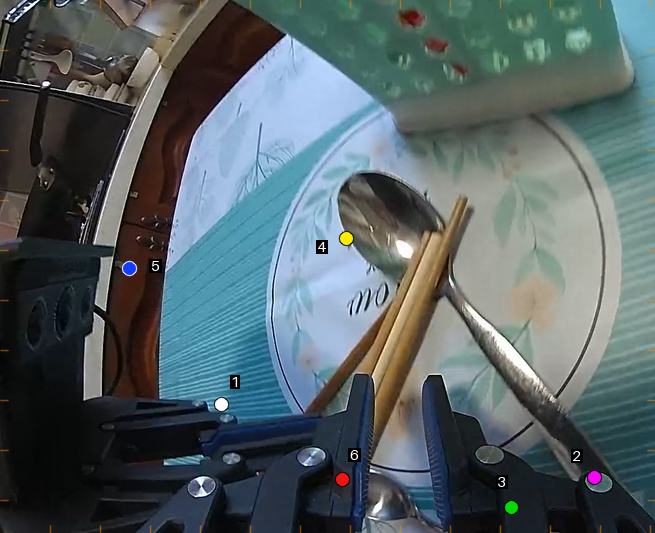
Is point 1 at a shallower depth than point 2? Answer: no
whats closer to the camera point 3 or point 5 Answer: point 3
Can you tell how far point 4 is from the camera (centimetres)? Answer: 27.8 centimetres
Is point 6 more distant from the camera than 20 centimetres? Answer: no
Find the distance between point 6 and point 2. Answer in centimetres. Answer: 6.0 centimetres
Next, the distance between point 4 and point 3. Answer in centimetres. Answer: 23.7 centimetres
